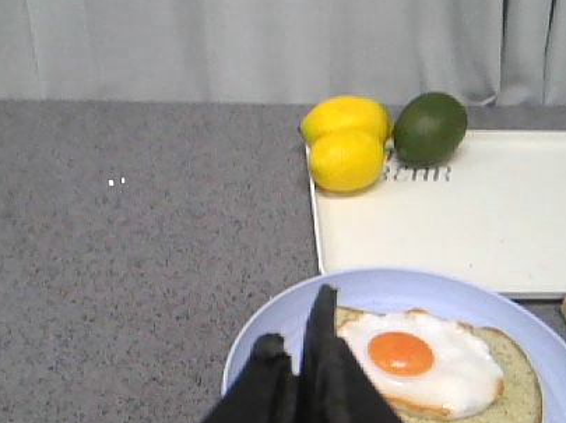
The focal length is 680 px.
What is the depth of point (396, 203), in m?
0.626
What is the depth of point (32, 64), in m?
0.751
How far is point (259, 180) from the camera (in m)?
0.654
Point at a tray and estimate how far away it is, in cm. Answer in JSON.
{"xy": [533, 214], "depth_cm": 61.8}
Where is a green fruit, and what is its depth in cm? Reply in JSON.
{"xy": [429, 127], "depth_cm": 65.0}
